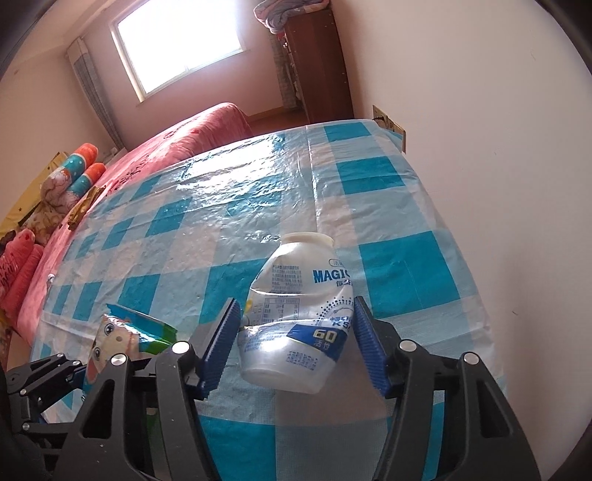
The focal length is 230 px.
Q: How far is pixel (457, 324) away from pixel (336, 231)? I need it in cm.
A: The distance is about 10.5 cm.
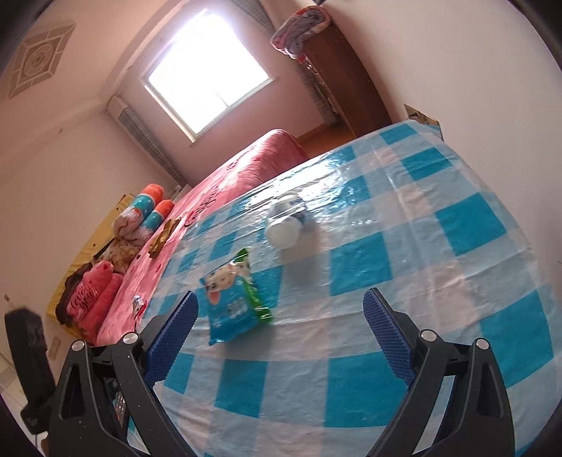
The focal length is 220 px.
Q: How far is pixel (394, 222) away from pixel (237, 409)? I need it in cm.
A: The distance is about 22.8 cm.
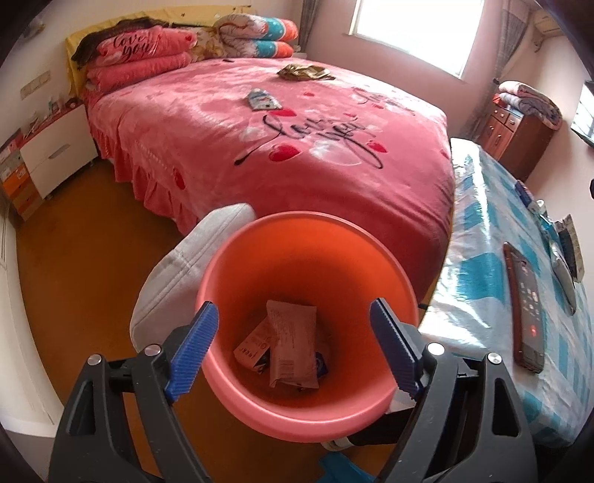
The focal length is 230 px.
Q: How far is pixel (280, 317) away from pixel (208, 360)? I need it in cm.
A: The distance is about 20.0 cm.
